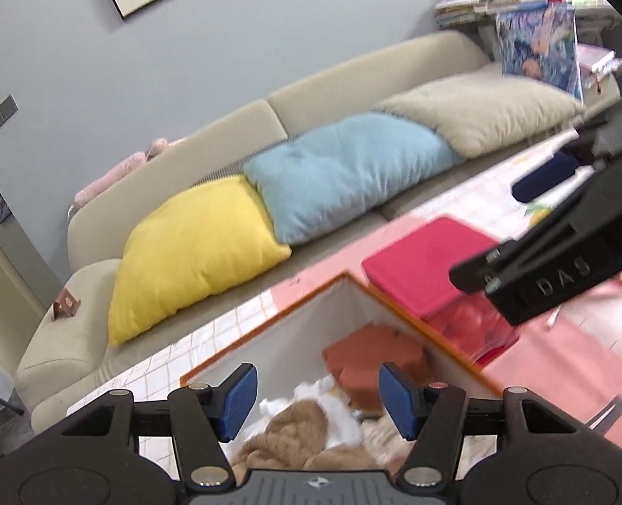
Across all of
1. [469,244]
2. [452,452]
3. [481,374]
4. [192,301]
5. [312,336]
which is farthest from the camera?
[192,301]

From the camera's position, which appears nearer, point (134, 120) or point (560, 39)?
point (560, 39)

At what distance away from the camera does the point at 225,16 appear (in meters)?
1.206

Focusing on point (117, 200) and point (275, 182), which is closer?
point (275, 182)

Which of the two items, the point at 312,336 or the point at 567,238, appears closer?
the point at 567,238

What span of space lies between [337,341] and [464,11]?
157.3 cm

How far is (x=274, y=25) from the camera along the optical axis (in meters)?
1.271

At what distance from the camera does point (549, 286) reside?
0.097 m

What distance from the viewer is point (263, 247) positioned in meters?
0.654

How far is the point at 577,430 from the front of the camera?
60mm

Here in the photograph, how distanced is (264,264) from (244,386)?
542 mm

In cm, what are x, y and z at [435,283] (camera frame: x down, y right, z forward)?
(2.6, 10.6, 29.8)

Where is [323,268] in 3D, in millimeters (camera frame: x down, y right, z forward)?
(27, 21, 613)

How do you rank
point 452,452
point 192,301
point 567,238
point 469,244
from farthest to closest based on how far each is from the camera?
1. point 192,301
2. point 469,244
3. point 567,238
4. point 452,452

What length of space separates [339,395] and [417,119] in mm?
690

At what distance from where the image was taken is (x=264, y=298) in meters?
0.615

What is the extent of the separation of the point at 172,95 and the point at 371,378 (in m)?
1.385

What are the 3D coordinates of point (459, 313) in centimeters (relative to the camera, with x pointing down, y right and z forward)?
(5.3, 13.1, 29.9)

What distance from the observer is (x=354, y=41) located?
1.373 m

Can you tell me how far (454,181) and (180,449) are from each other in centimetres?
74.9

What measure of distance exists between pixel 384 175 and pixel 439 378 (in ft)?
1.568

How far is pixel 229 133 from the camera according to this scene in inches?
49.43

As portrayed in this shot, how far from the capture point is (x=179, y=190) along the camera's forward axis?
1.241 meters
